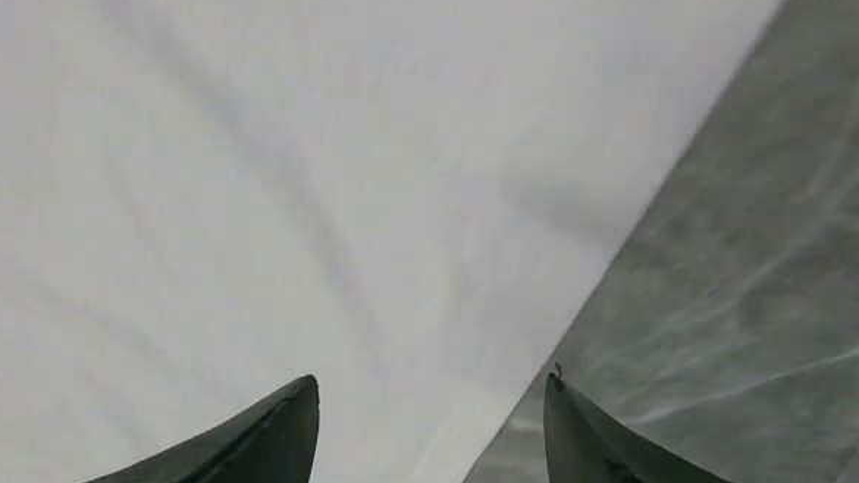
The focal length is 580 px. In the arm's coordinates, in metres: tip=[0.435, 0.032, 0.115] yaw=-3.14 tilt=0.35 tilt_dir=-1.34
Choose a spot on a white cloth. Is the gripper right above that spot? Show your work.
White cloth: at (367, 181)
Where the gripper would land: (460, 233)
Error right in the picture ≈ -0.038 m
Error up in the picture ≈ 0.021 m
Picture right, in the arm's axes = (cos(yaw), sin(yaw)) = (cos(-3.14), sin(-3.14)) = (-1.000, -0.002)
Picture up, in the arm's axes = (-sin(yaw), cos(yaw)) = (0.002, -1.000)
Move = error right × picture right + error up × picture up = -0.038 × (-1.000, -0.002) + 0.021 × (0.002, -1.000) = (0.038, -0.021) m
New position = tip + move = (0.435, 0.032) + (0.038, -0.021) = (0.473, 0.011) m
Distance to move = √(0.038² + (-0.021)²) = 0.043 m
Lined up (within 0.02 m)? 0.043 ≥ 0.02, so no
